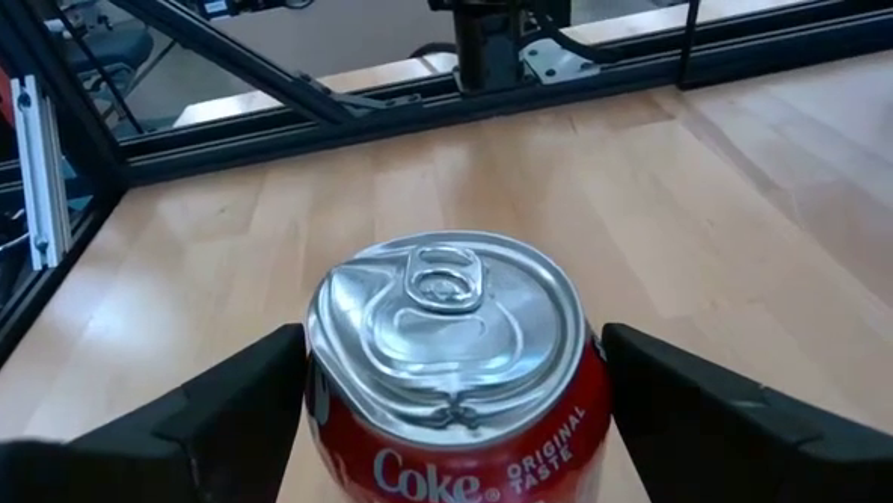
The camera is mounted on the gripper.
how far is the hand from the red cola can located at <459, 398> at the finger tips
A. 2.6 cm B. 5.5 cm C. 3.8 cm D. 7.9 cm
A. 2.6 cm
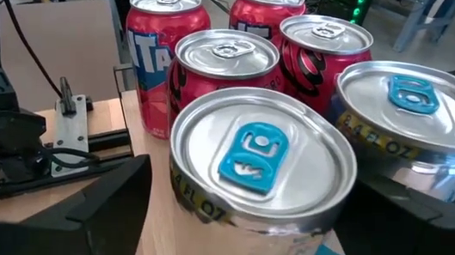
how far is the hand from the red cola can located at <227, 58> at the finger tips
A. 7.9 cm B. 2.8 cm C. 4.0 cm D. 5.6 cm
D. 5.6 cm
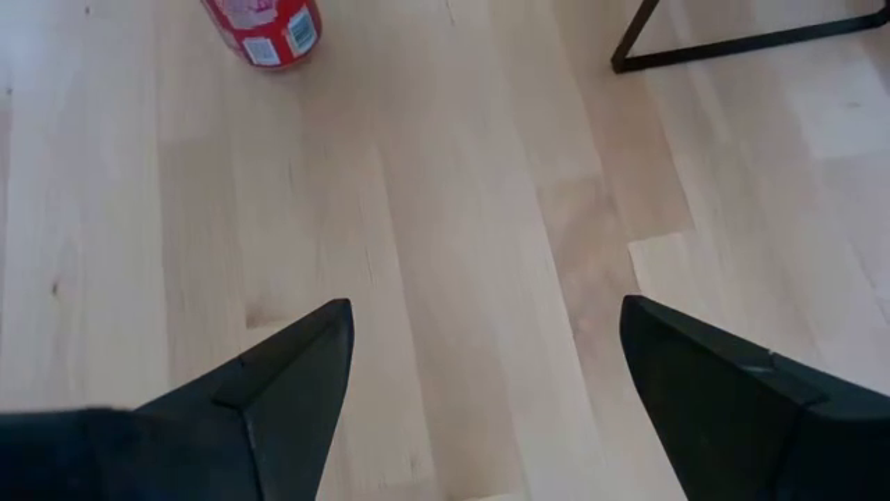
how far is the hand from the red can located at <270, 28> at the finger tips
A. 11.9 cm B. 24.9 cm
B. 24.9 cm
